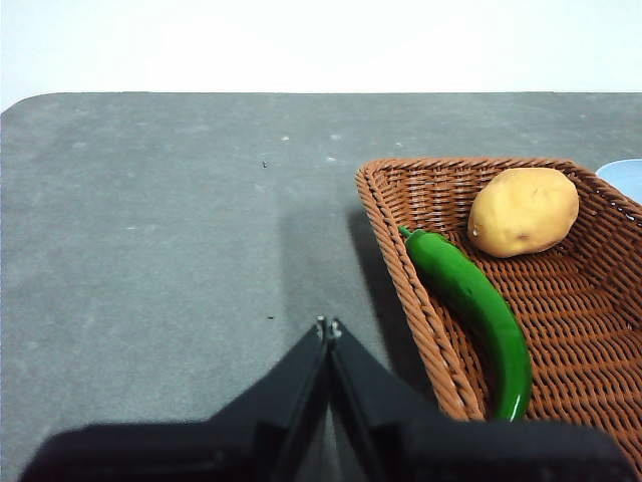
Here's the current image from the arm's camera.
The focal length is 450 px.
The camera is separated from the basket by 31.7cm.
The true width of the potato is 7.7cm.
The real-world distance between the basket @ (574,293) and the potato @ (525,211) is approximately 6.7cm.
